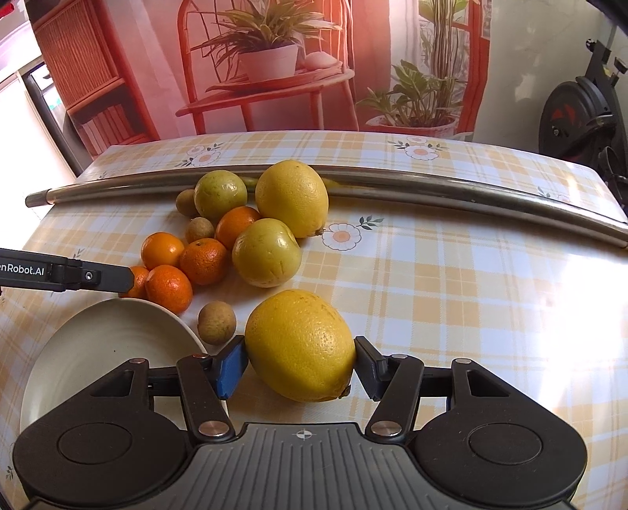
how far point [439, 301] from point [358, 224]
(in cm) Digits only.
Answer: 9.2
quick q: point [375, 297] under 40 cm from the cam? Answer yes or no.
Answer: yes
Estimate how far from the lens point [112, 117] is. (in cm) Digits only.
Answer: 53.6
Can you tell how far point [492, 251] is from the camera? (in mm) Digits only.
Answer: 201
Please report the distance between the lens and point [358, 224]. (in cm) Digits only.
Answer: 23.8
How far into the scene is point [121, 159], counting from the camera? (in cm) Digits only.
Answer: 41.4
